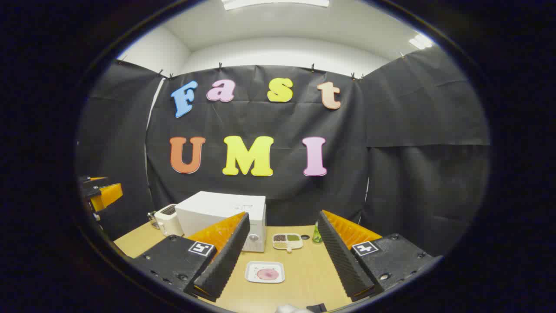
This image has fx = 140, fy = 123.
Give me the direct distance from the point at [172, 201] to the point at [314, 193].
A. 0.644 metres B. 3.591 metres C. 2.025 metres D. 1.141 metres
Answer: D
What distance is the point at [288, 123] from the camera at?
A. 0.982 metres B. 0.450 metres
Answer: A
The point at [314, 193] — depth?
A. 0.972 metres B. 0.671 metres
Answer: A
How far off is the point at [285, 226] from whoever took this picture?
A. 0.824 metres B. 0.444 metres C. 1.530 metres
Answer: A
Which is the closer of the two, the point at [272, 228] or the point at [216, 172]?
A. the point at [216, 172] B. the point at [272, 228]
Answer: B
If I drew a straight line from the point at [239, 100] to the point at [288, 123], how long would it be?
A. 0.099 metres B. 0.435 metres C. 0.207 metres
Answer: B
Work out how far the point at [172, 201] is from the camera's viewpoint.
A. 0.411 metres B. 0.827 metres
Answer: B
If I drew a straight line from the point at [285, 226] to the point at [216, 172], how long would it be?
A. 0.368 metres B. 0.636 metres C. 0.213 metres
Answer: B
